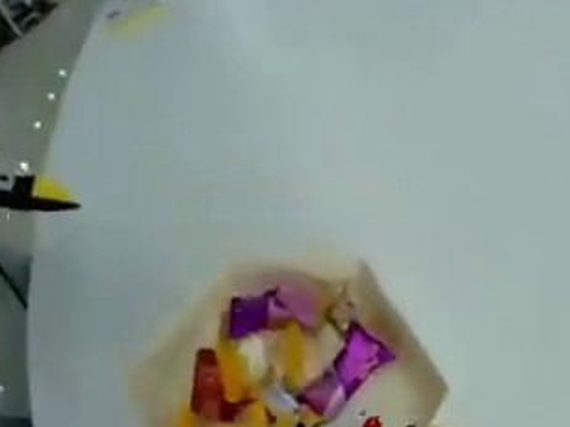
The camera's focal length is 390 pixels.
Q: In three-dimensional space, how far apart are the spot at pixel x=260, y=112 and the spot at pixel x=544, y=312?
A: 38.2 centimetres.
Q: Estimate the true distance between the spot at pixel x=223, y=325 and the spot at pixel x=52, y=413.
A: 19.5 centimetres.
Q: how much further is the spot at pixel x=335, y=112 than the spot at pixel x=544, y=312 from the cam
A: 19.4 centimetres.
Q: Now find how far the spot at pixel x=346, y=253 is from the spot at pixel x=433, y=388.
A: 14.1 centimetres.
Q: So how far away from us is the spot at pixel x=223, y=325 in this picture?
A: 29.3 centimetres.
